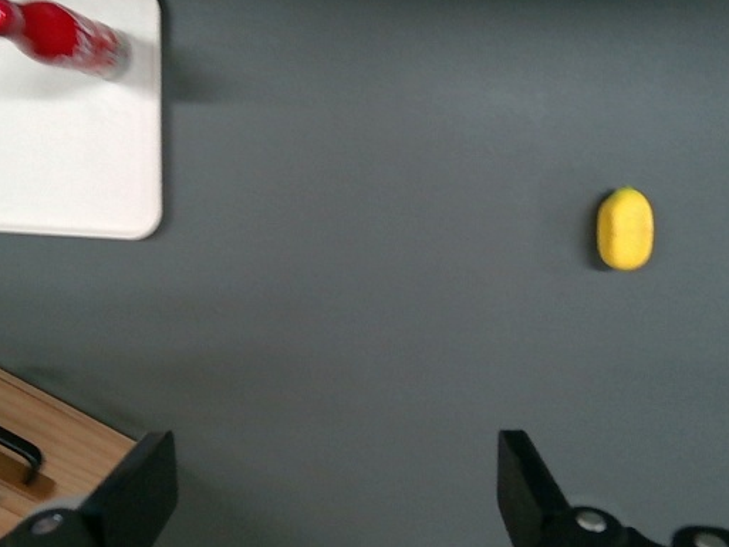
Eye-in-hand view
Q: Can you tell how far the tray at (33,168) is from the camera? A rough figure will do. Tell me briefly.
A: Looks like 572 mm.
Q: I need to know which of the surface at (71,392) and the surface at (277,17) is farther from the camera. Answer in a sentence.
A: That's the surface at (71,392).
Q: Can you estimate how far the surface at (233,186) is from the tray at (33,168)? A rough figure will do. Answer in a sentence.
A: It's about 212 mm.
Q: How far away does the surface at (628,212) sit from the point where this was shot? A rough figure will do. Tell me briefly.
A: Maybe 548 mm.
Q: How far is the surface at (360,230) from where the picture was taken? A rough figure will do. Tell me briefly.
A: Around 595 mm.
Q: How far back from the lens is the surface at (233,186)? A rough figure will do. Tell me briefly.
A: Somewhere near 581 mm.
Q: Less than 400 mm between the lens and the surface at (323,66)? Write 1 for yes and 0 for no.
A: 0
